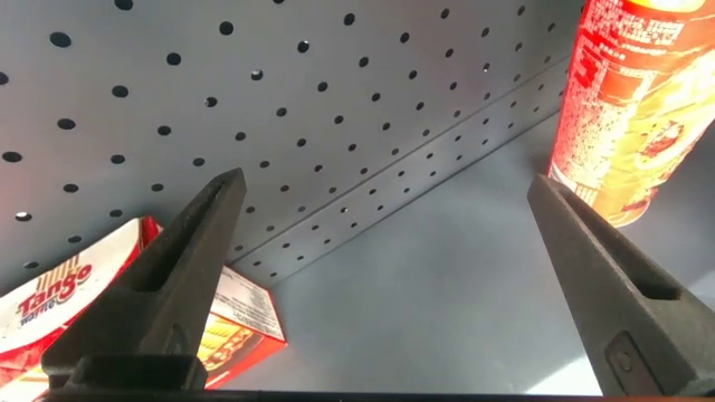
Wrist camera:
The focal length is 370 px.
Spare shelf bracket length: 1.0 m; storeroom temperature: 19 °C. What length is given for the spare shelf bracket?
1.0 m
distance camera the surface at column 278, row 252
(in cm) A rough figure will do. Number only.
27
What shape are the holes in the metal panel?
Round
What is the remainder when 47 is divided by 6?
The remainder is 5.
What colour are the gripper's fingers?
Dark grey
What is the distance between the back can at pixel column 637, row 101 and the surface at column 278, row 252, measured point to point, in cm? A rough figure will do. Number only.
23
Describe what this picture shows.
A dark two-fingered gripper reaches over a grey metal shelf with a perforated back panel, with a red and white box on the left and a red and yellow cylindrical container on the right.
How far is the back can at pixel column 637, row 101 from where the picture was taken, in cm? A rough figure will do. Number only.
16
How far from the surface at column 366, row 195 is the surface at column 132, row 362, in cm? A rough figure will do. Number only.
22
